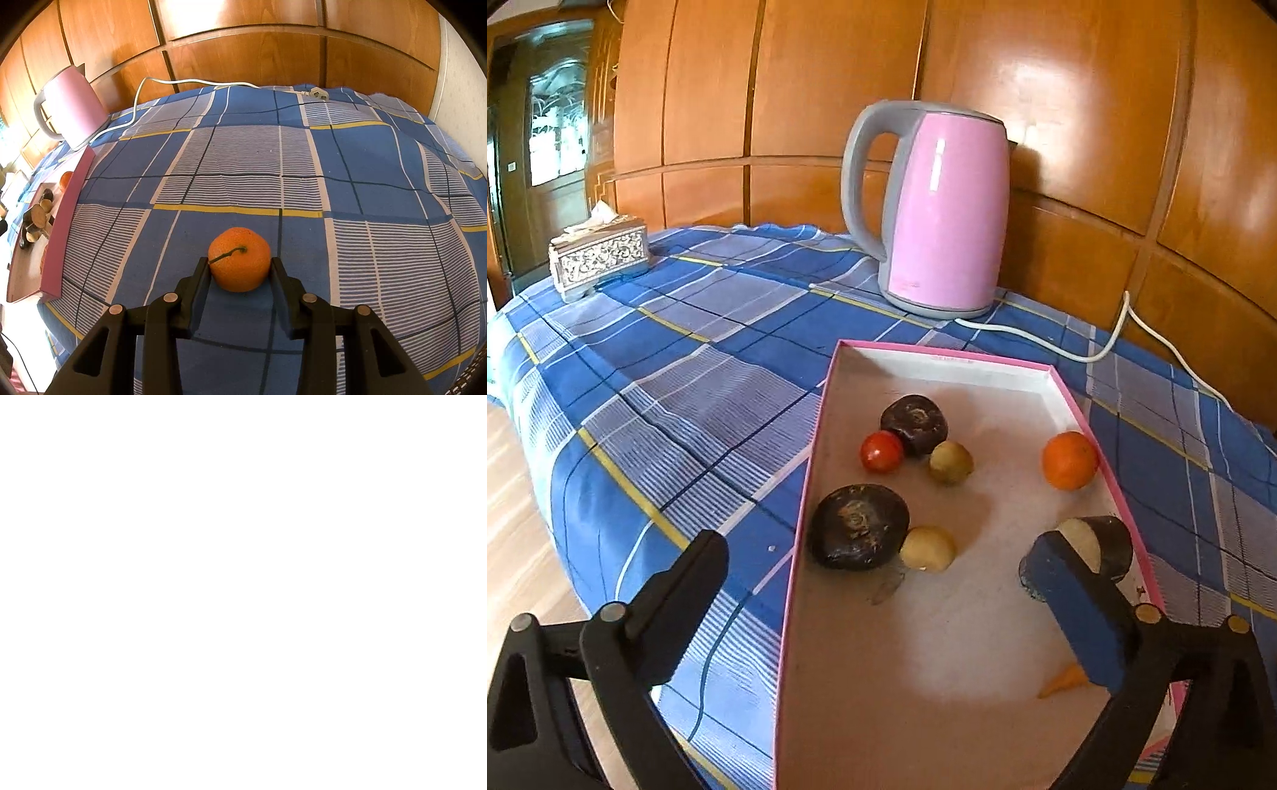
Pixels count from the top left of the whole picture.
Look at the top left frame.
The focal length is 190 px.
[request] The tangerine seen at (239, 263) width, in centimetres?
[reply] 3.8 cm
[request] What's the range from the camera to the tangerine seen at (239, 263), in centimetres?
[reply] 10.3 cm
